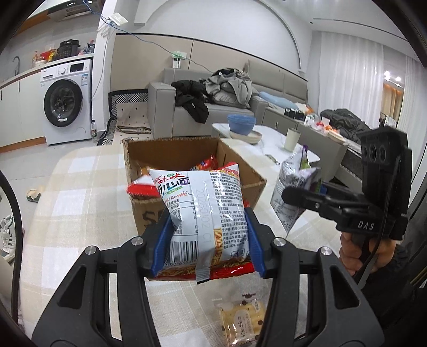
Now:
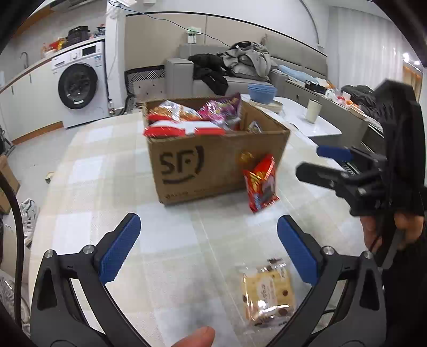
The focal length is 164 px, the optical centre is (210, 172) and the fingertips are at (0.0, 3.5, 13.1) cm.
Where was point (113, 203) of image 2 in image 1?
[98, 241]
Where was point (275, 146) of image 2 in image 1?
[250, 196]
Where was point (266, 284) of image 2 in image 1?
[242, 316]
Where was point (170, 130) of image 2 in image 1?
[151, 189]
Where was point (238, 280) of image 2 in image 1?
[217, 313]
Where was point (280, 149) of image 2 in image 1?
[256, 198]
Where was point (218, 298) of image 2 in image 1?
[200, 328]
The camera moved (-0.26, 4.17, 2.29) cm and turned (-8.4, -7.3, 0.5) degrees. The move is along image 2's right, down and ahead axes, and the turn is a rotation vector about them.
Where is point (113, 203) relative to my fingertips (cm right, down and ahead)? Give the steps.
Match in image 1: (98, 241)
Lens distortion: too large to triangulate
Depth by eye ≈ 28.9 cm
Right of the camera ≈ -19.7 cm
Down from the camera ≈ 6.5 cm
Offset = (right, down, depth) - fingertips = (-19.7, 6.5, 28.9) - (0.0, 3.5, 13.1) = (-19.7, 3.0, 15.8) cm
Between the fingers? no
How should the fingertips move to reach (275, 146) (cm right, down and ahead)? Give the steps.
Match in image 1: (250, 196)
Lens distortion: too large to triangulate
Depth by eye ≈ 27.4 cm
Right of the camera ≈ 11.6 cm
Down from the camera ≈ -4.5 cm
Offset = (right, down, depth) - fingertips = (11.6, -4.5, 27.4) - (0.0, 3.5, 13.1) = (11.6, -8.0, 14.3) cm
Between the fingers? no
